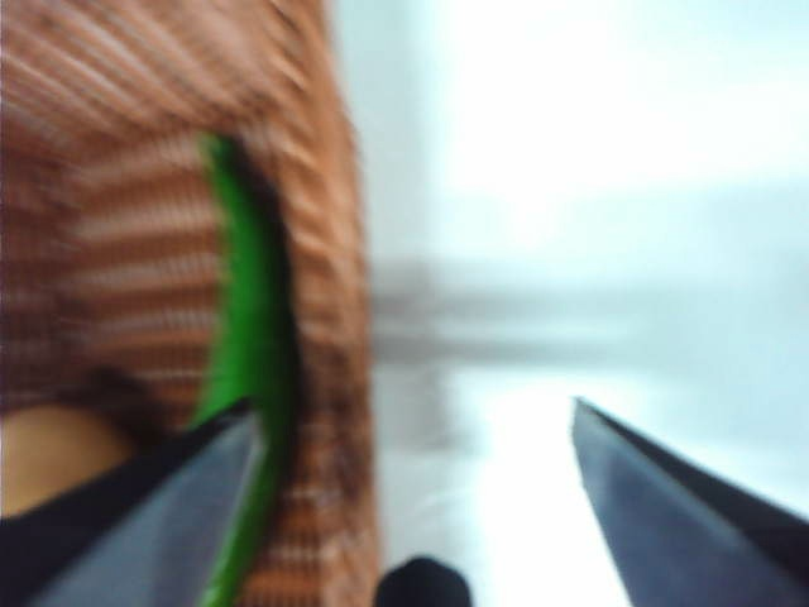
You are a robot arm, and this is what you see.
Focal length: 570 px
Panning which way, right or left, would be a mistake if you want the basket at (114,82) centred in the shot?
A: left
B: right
B
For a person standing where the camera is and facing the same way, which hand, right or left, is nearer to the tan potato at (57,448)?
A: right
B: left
B
